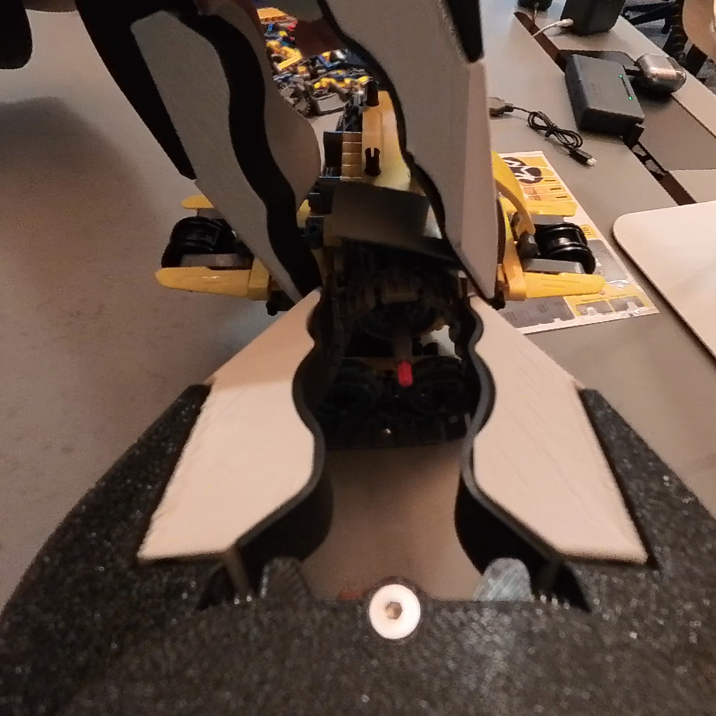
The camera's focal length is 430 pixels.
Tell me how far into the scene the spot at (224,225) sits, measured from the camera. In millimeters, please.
206 mm.
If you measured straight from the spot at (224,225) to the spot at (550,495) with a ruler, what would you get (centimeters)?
18.6 cm.
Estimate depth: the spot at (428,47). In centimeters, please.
9.4 cm.
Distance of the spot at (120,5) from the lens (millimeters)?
115 mm.
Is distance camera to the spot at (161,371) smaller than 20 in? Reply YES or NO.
YES.
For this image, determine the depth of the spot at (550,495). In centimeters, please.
6.8 cm.
